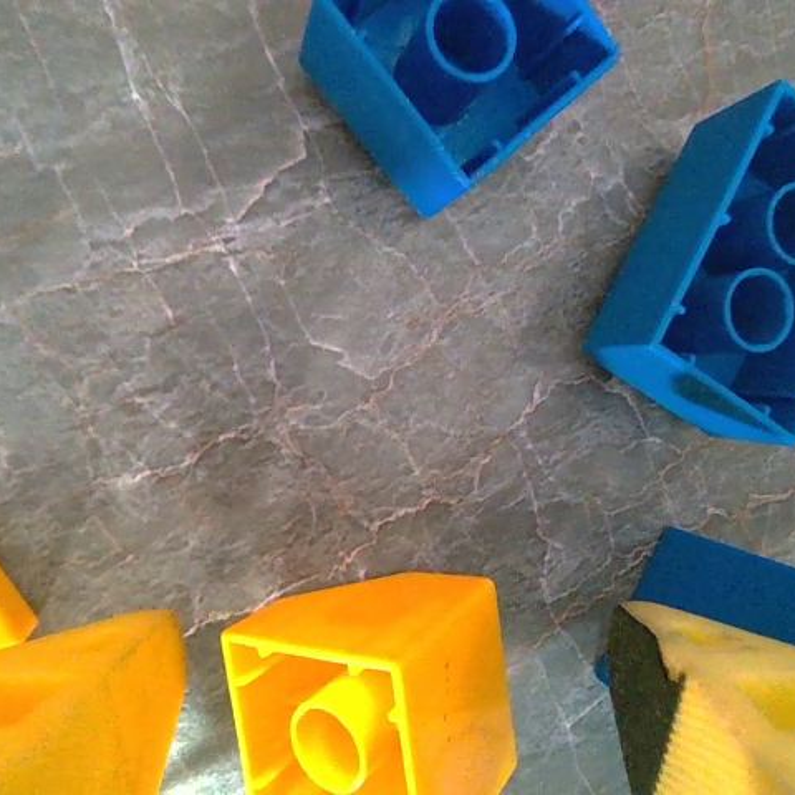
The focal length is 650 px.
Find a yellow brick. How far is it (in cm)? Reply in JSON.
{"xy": [366, 686], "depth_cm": 8.7}
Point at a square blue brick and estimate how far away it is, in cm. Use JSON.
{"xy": [457, 75], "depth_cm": 8.7}
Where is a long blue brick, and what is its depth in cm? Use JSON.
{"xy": [756, 267], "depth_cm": 10.6}
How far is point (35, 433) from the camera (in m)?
0.10
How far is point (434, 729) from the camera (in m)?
0.08
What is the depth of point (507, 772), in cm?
10.1
